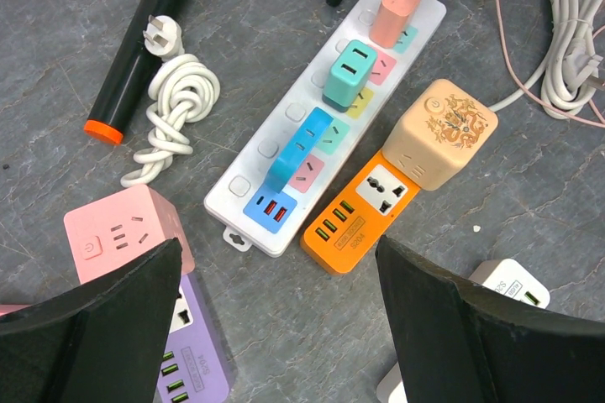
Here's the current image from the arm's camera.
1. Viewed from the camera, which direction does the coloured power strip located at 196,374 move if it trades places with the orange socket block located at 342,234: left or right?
right
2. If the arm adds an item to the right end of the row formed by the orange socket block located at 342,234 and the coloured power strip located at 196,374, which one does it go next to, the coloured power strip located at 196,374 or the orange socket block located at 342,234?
the orange socket block
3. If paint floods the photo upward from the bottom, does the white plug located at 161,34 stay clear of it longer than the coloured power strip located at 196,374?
yes
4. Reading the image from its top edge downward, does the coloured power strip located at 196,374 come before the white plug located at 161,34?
no
